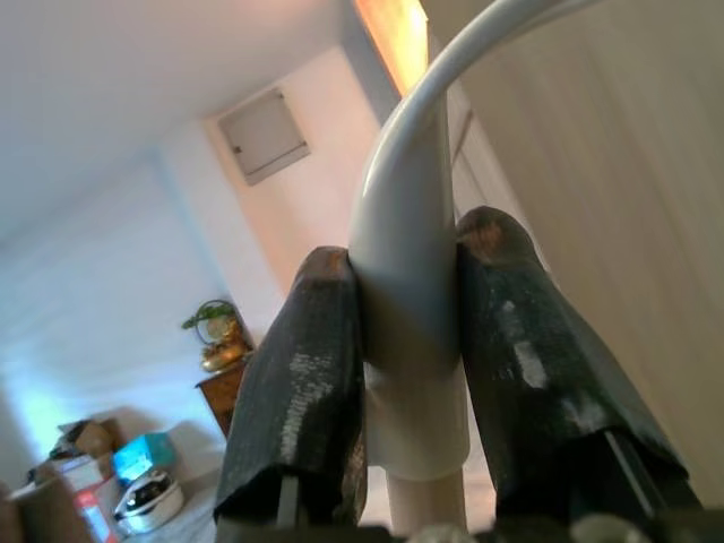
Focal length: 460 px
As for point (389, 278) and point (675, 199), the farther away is point (675, 199).
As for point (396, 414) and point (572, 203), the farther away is point (572, 203).
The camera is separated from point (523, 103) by 70.0cm.
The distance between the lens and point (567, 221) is 71.2cm.
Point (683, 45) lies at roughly 66.9cm from the camera.
